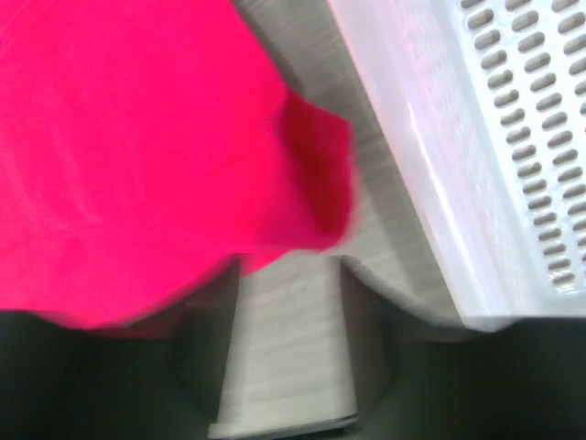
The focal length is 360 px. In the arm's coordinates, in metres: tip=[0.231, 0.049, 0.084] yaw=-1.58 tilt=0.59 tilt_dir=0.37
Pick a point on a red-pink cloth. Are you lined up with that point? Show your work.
Red-pink cloth: at (161, 153)
Where the gripper would land: (316, 215)
Gap right in the picture ≈ -0.098 m
Gap up in the picture ≈ 0.031 m
Picture right, in the arm's axes = (cos(yaw), sin(yaw)) = (cos(-1.58), sin(-1.58)) = (-0.009, -1.000)
Picture up, in the arm's axes = (-sin(yaw), cos(yaw)) = (1.000, -0.009)
Move = gap right × picture right + gap up × picture up = -0.098 × (-0.009, -1.000) + 0.031 × (1.000, -0.009) = (0.032, 0.098) m
Target = tip + move = (0.231, 0.049) + (0.032, 0.098) = (0.263, 0.147) m
Length of the move = √(0.032² + 0.098²) = 0.103 m
Lined up (within 0.02 m)? 0.103 ≥ 0.02, so no
